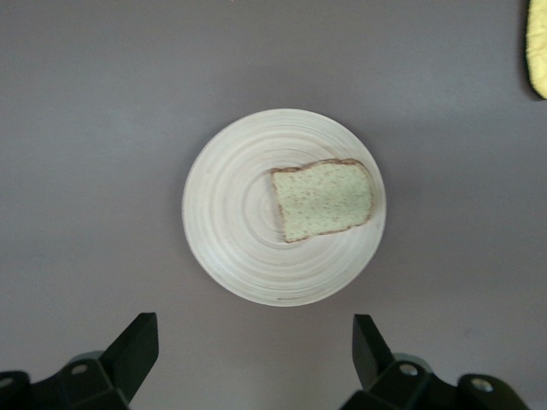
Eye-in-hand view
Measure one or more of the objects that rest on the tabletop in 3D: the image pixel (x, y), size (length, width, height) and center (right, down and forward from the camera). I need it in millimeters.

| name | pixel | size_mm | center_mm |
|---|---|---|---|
| white round plate | [231, 216] | [297, 297, 38] | [16, 9, 516] |

